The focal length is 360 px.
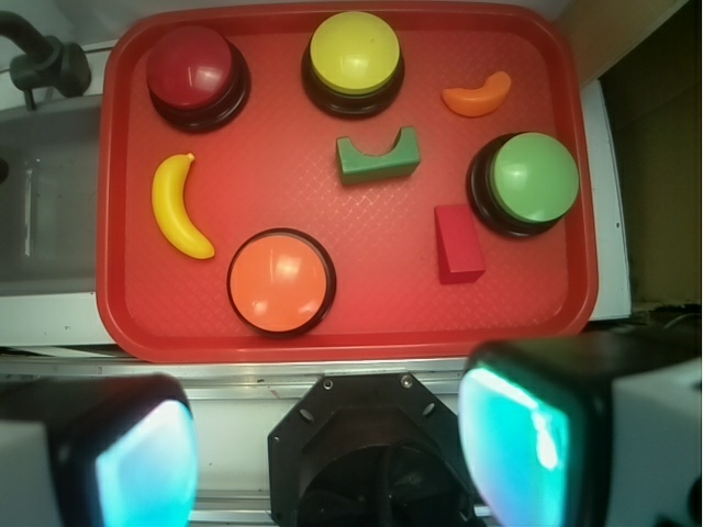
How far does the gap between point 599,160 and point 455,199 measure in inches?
5.80

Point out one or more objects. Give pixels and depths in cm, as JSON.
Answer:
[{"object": "green button", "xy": [531, 178], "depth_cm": 27.3}, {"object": "yellow button", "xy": [354, 55], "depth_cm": 28.5}, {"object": "red button", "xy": [197, 69], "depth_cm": 28.4}, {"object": "red wedge", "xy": [458, 244], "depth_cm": 29.0}, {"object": "orange button", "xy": [280, 280], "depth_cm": 26.4}, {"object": "glossy yellow toy banana", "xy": [178, 205], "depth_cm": 29.0}]

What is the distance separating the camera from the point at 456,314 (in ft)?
0.98

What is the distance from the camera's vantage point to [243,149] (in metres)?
0.31

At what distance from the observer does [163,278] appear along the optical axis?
0.29 meters

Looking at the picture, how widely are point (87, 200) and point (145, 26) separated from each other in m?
0.16

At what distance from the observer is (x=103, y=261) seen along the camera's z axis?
0.28m

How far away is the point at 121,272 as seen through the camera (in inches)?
11.55

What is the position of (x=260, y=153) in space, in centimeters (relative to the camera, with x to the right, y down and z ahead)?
(-6.2, -9.8, 30.6)

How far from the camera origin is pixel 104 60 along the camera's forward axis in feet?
1.03

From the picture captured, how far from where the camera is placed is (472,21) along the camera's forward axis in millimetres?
315

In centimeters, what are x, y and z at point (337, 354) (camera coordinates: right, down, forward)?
(0.3, 6.6, 28.3)

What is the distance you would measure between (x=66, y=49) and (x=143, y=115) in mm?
95

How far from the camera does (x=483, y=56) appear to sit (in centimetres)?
31.9

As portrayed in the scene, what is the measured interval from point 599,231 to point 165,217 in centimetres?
37.3
